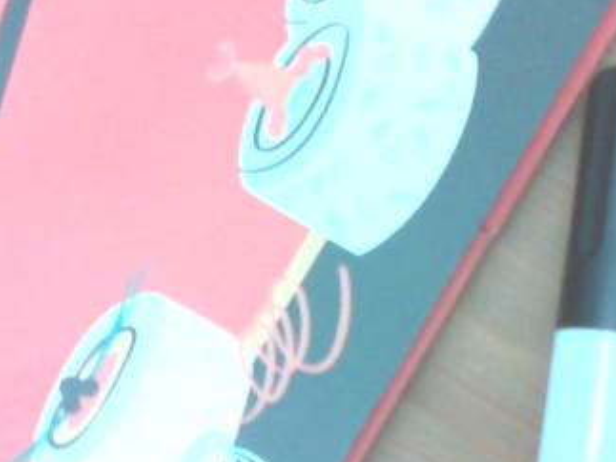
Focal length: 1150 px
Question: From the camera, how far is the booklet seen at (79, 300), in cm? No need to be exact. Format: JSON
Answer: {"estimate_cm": 14}

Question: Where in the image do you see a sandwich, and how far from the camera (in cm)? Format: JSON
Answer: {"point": null, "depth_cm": null}

